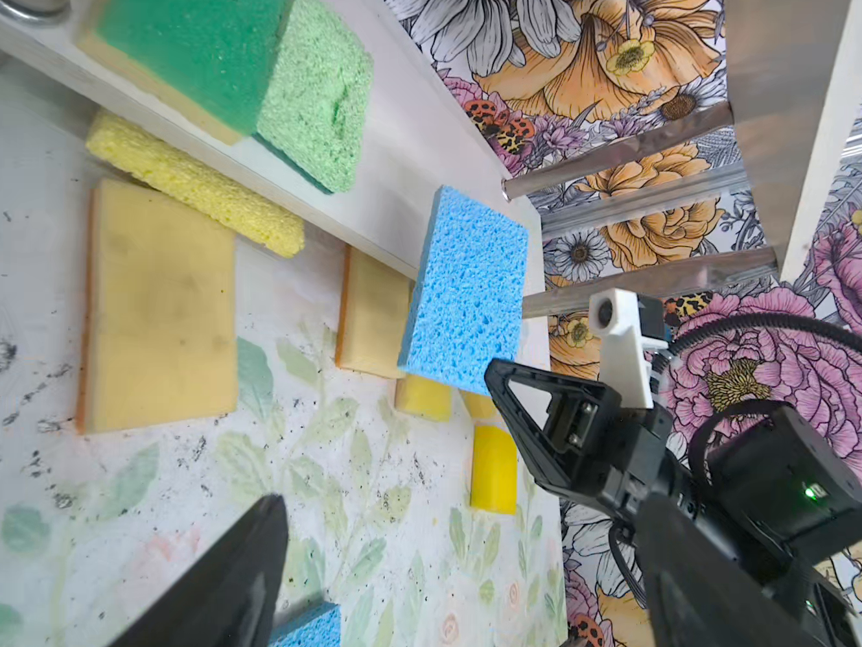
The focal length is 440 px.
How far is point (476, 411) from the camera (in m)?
0.52
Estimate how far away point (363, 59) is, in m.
0.32
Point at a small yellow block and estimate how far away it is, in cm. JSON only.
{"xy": [495, 469], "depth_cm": 50.9}
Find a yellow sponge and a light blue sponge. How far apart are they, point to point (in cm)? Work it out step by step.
Yellow sponge: pixel (119, 142), depth: about 21.3 cm
Light blue sponge: pixel (465, 317), depth: about 27.7 cm
Difference across the image: about 18.9 cm
Depth difference = 27.7 - 21.3 = 6.4 cm
Total distance = sqrt(difference across the image^2 + depth difference^2) = sqrt(18.9^2 + 6.4^2) = 20.0 cm
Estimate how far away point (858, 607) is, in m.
0.59
